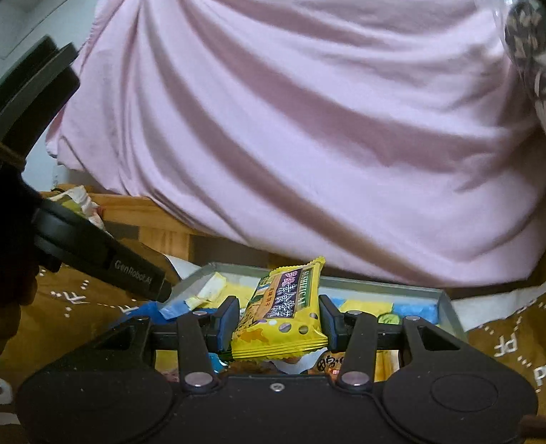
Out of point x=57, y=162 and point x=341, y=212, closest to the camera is point x=341, y=212.
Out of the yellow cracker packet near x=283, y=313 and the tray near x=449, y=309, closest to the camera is the yellow cracker packet.
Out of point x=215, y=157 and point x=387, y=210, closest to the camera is point x=387, y=210.
